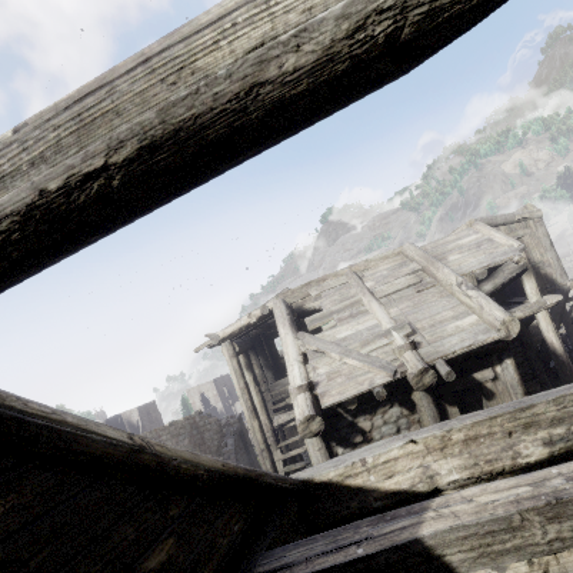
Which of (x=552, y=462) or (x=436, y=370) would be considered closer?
(x=552, y=462)

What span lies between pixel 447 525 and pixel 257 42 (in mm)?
3474

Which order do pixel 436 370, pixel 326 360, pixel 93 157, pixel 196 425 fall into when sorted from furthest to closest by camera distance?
pixel 196 425
pixel 326 360
pixel 436 370
pixel 93 157

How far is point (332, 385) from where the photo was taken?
9951 millimetres

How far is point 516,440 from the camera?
5411mm

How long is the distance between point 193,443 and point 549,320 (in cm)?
2854

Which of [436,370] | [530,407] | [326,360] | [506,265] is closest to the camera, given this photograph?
[530,407]

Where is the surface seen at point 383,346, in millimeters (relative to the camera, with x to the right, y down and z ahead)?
(2331, 1457, 10478)

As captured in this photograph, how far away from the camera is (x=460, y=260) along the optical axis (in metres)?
13.0

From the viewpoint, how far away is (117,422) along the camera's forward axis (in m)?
67.5

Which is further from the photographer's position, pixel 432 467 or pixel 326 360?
pixel 326 360

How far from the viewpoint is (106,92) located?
1.64 meters

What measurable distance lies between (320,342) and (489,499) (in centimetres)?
808

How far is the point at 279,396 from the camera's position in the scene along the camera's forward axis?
18.8 meters

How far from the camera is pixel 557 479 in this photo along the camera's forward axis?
3.43m

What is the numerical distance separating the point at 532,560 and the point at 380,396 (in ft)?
20.0

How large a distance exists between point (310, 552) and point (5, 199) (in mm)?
3535

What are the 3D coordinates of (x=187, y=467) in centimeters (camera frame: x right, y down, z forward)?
(-79, 153, 382)

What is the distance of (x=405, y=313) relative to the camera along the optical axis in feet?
37.8

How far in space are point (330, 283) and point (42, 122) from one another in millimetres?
13214

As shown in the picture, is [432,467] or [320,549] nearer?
[320,549]

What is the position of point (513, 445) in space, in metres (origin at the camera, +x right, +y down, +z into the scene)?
(2.96, 2.07, 5.40)

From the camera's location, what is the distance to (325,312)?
43.5 ft
